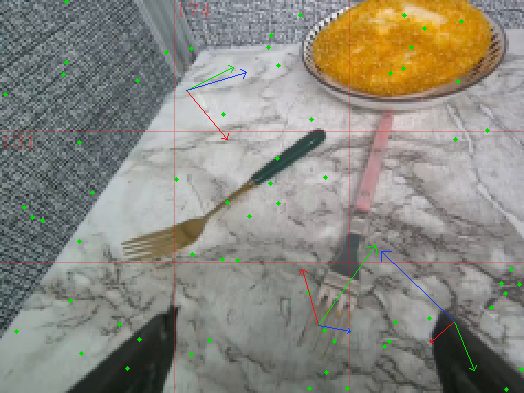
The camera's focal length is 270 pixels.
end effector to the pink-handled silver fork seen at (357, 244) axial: 9 centimetres
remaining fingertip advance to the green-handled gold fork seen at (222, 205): 13 centimetres
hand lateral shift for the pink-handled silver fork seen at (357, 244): 4 centimetres to the right
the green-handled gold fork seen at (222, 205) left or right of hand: left
